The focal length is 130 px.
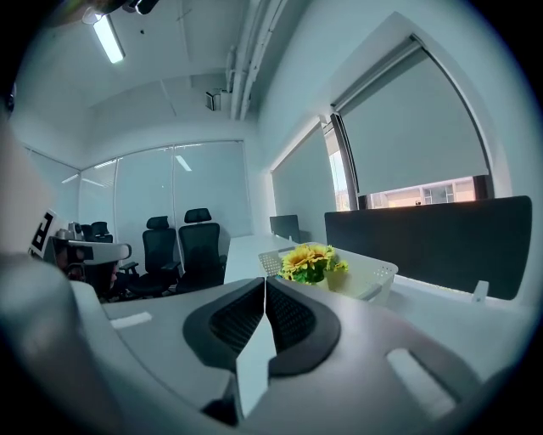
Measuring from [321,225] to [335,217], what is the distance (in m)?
0.42

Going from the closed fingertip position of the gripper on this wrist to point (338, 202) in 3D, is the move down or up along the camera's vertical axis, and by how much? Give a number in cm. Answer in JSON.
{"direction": "up", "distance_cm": 13.7}

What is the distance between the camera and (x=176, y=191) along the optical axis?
162.9 centimetres

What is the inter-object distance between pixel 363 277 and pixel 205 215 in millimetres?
1644

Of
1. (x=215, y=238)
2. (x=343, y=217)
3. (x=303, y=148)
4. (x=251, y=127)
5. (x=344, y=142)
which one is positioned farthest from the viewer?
(x=251, y=127)

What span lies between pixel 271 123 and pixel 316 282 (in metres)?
1.72

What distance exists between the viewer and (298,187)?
127.7cm

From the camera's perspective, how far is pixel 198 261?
4.522 feet

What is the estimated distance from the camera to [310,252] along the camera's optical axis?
333mm

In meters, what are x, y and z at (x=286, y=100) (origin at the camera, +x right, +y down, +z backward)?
(0.159, -1.104, -0.995)

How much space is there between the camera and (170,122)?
5.174 ft

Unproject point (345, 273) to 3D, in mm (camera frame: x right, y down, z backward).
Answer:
(222, 171, -325)

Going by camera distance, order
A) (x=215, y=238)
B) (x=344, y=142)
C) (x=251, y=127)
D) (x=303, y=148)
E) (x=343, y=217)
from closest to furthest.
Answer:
1. (x=343, y=217)
2. (x=344, y=142)
3. (x=303, y=148)
4. (x=215, y=238)
5. (x=251, y=127)

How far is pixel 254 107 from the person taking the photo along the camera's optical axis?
6.582 feet

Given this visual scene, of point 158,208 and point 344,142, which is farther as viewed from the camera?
point 158,208

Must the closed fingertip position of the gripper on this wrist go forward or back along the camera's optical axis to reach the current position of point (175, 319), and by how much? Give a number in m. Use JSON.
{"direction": "back", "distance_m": 0.065}

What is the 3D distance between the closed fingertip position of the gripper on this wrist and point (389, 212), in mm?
466

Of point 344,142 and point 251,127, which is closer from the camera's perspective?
point 344,142

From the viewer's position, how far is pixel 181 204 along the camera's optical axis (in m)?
1.65

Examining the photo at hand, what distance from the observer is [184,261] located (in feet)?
4.35

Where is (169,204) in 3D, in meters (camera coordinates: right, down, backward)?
(-1.472, -0.152, -1.592)

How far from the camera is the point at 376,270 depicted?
0.23 m

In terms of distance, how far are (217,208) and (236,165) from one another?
74.0 centimetres

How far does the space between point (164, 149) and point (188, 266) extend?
182.8 centimetres

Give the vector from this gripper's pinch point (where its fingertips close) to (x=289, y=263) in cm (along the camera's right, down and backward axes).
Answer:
(6.3, 8.6, -24.0)

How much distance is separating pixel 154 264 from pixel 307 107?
7.507 feet

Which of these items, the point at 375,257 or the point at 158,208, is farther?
the point at 158,208
